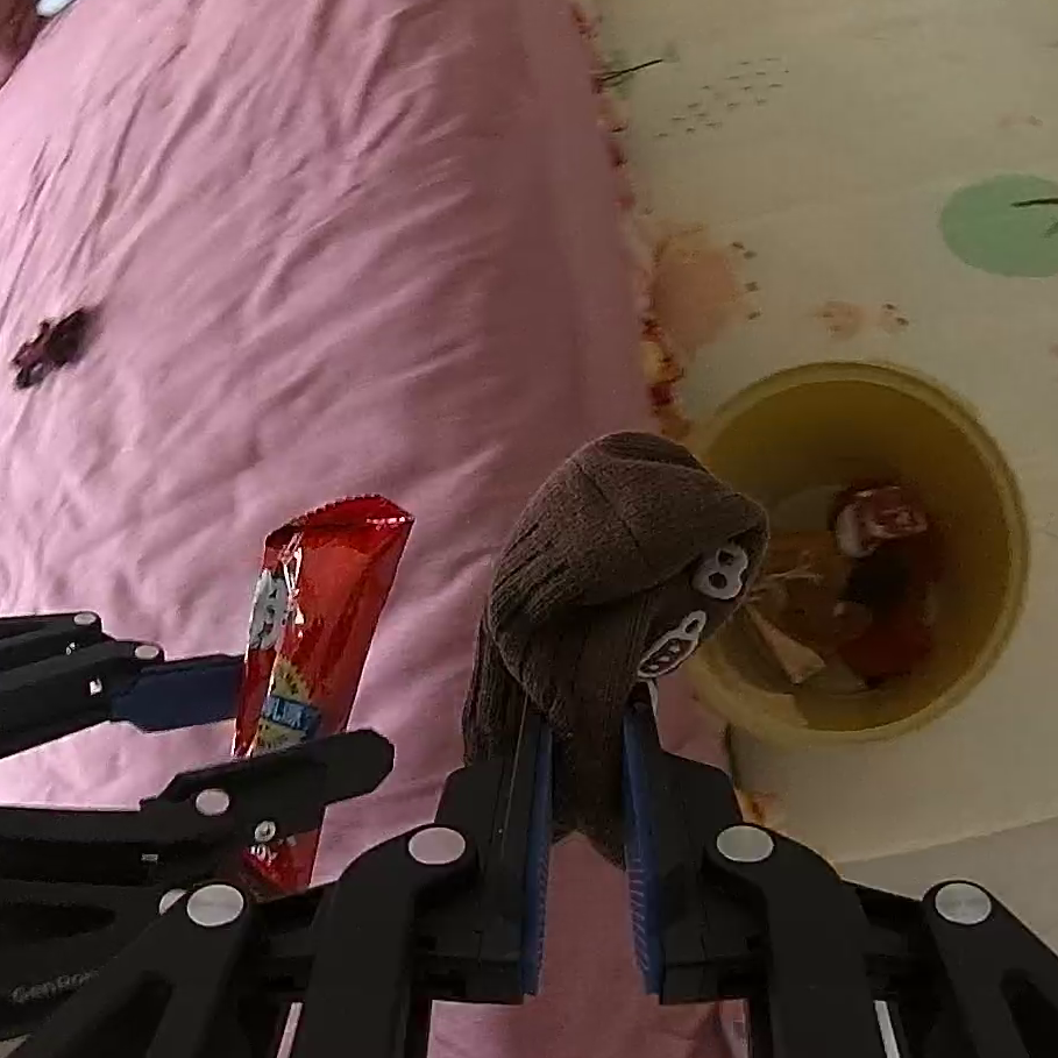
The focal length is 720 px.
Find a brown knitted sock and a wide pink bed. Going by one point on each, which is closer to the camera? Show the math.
Brown knitted sock: at (606, 598), depth ~ 11.7 cm
Wide pink bed: at (260, 238), depth ~ 38.8 cm
Compare the depths: 11.7 < 38.8
Answer: brown knitted sock
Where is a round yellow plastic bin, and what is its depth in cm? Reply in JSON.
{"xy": [991, 494], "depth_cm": 46.2}
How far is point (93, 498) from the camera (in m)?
0.41
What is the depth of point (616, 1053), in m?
0.26
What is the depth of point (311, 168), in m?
0.39
